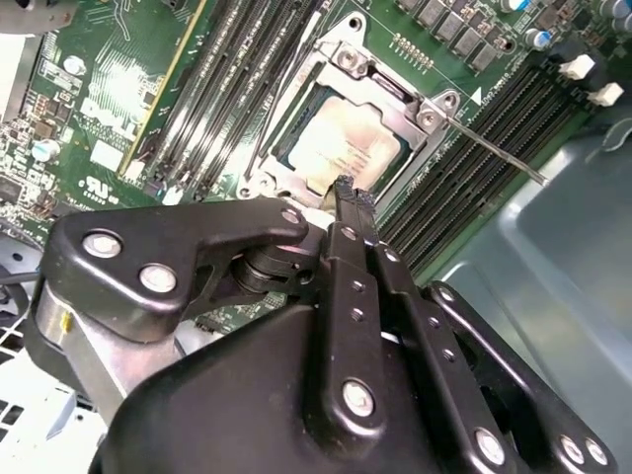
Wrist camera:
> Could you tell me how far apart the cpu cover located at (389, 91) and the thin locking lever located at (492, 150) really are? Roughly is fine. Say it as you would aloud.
six centimetres
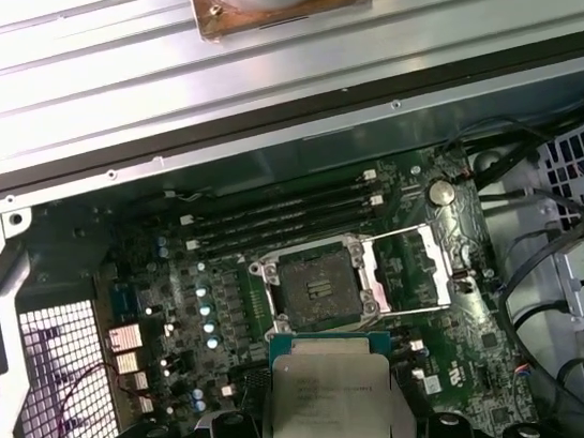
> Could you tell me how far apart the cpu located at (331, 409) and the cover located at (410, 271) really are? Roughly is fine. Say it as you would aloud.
twenty-one centimetres
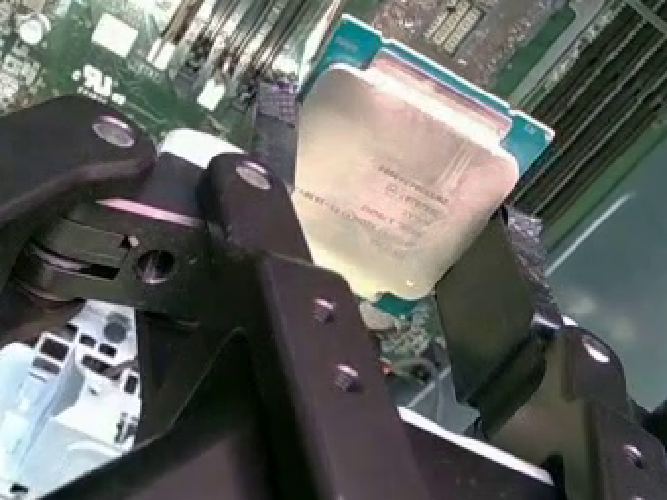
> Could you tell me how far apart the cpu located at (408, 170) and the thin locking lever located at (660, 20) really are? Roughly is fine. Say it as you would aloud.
sixteen centimetres
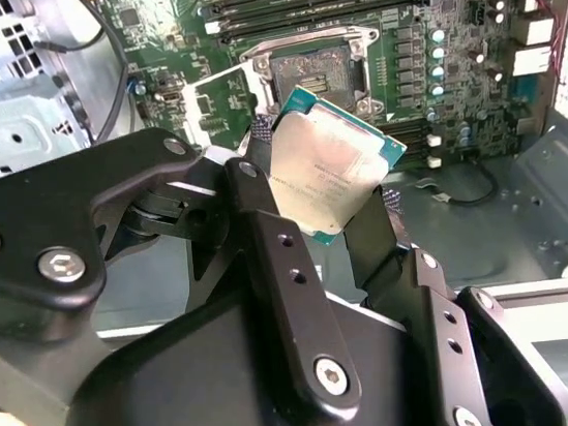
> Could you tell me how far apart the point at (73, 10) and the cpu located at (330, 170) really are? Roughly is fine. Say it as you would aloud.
twenty-seven centimetres
